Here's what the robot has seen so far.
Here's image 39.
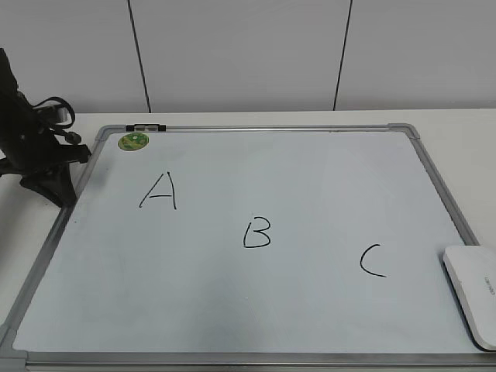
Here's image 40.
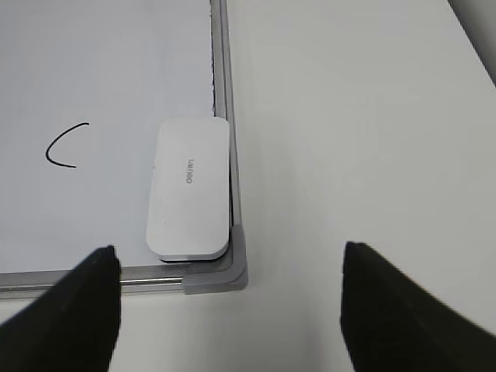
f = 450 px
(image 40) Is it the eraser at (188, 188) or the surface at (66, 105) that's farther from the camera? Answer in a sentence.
When the eraser at (188, 188) and the surface at (66, 105) are compared by camera distance, the farther is the surface at (66, 105).

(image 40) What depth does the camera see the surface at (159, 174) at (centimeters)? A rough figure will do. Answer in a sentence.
The image puts the surface at (159, 174) at a depth of 36 centimeters.

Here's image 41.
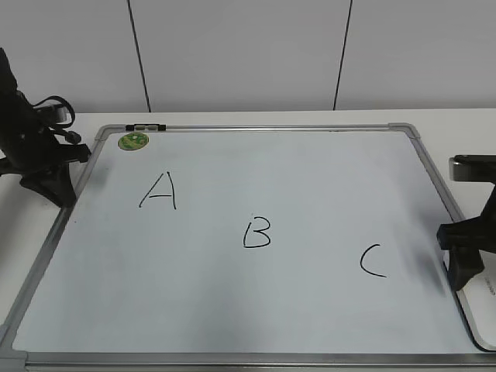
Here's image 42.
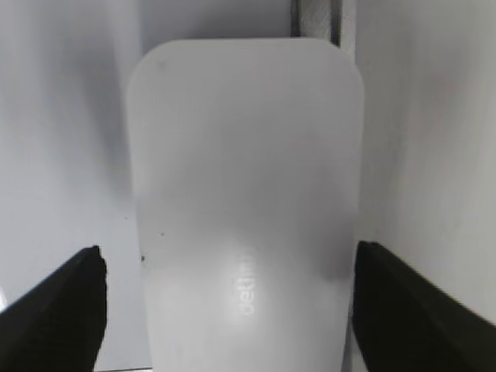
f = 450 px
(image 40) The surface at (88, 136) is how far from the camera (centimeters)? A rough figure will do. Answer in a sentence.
The estimated depth of the surface at (88, 136) from the camera is 41 centimeters.

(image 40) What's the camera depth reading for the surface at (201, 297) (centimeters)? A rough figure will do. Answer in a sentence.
Along the camera's viewing axis, the surface at (201, 297) is 33 centimeters out.

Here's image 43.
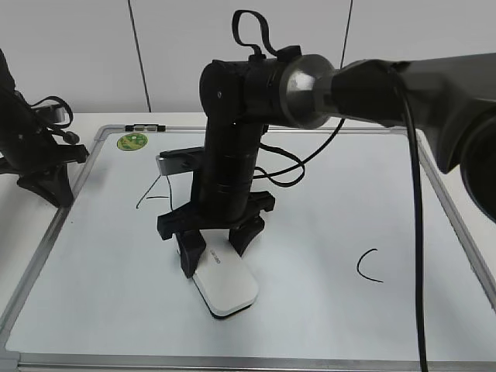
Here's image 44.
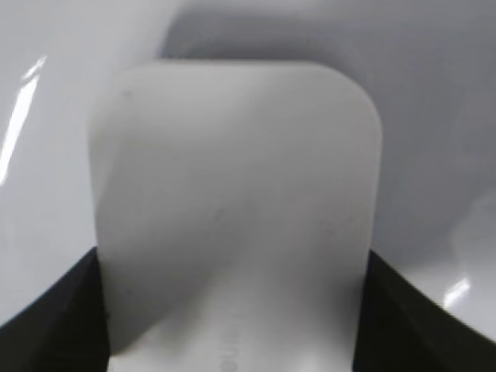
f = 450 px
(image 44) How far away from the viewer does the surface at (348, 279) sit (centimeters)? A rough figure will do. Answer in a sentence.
The camera is separated from the surface at (348, 279) by 10 centimeters.

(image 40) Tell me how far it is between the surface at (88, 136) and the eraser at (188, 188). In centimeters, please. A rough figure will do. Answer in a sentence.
The real-world distance between the surface at (88, 136) and the eraser at (188, 188) is approximately 13 centimeters.

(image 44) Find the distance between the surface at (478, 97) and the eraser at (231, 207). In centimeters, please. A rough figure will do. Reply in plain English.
Straight-line distance, the surface at (478, 97) to the eraser at (231, 207): 7 centimeters.

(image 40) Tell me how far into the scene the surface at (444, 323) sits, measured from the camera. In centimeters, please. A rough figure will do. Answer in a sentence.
Seen from the camera, the surface at (444, 323) lies at a depth of 8 centimeters.

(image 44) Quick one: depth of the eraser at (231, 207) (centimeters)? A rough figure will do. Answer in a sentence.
From the lens, the eraser at (231, 207) is about 10 centimeters away.

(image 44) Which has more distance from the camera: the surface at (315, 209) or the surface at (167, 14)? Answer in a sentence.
Comparing the surface at (167, 14) with the surface at (315, 209), the object at greater depth is the surface at (167, 14).

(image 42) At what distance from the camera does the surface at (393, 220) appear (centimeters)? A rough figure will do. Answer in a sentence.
The distance between the lens and the surface at (393, 220) is 18 centimeters.

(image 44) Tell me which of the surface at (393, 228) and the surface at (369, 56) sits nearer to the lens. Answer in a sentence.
Between the surface at (369, 56) and the surface at (393, 228), the nearer to the camera turns out to be the surface at (369, 56).

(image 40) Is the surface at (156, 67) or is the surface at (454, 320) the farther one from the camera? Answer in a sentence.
Comparing how far the surface at (156, 67) and the surface at (454, 320) are from the camera, the farther is the surface at (156, 67).

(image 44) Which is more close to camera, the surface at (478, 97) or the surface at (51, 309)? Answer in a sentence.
Looking at the surface at (478, 97) and the surface at (51, 309), what sits nearer the lens is the surface at (51, 309).

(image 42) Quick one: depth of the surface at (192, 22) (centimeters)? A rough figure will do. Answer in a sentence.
Measured from the camera, the surface at (192, 22) is 14 centimeters away.

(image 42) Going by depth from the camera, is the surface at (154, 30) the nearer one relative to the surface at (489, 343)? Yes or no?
no

